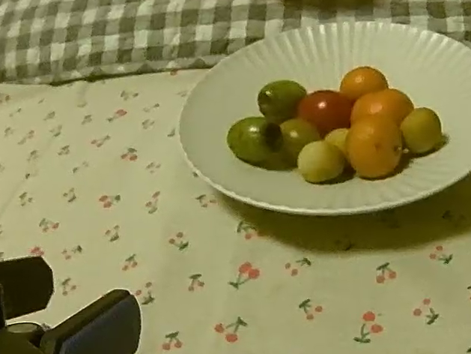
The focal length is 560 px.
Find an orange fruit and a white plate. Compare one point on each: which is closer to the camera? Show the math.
Orange fruit: at (375, 140), depth ~ 31.4 cm
White plate: at (442, 76), depth ~ 38.6 cm
Compare the depths: 31.4 < 38.6
Answer: orange fruit
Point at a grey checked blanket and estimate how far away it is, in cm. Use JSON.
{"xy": [126, 1], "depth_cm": 49.5}
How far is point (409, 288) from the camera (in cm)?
28.1
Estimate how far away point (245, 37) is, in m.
0.466
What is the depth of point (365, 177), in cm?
32.5
